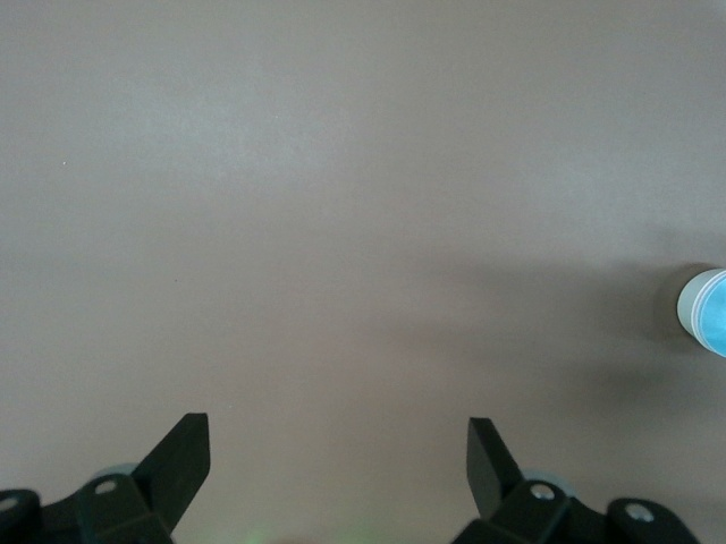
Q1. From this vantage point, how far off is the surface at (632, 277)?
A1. 60.2 centimeters.

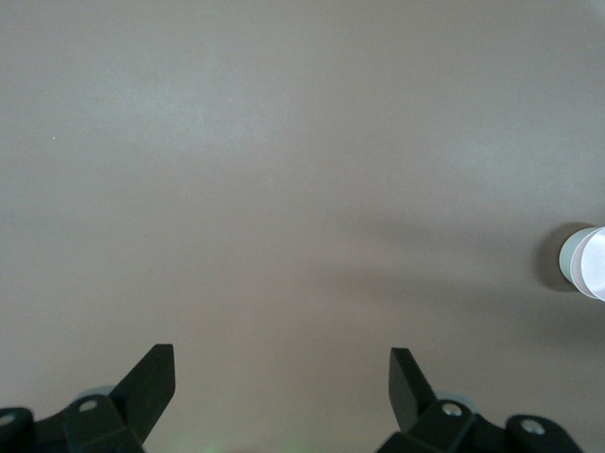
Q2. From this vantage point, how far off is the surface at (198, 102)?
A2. 57.2 centimeters.

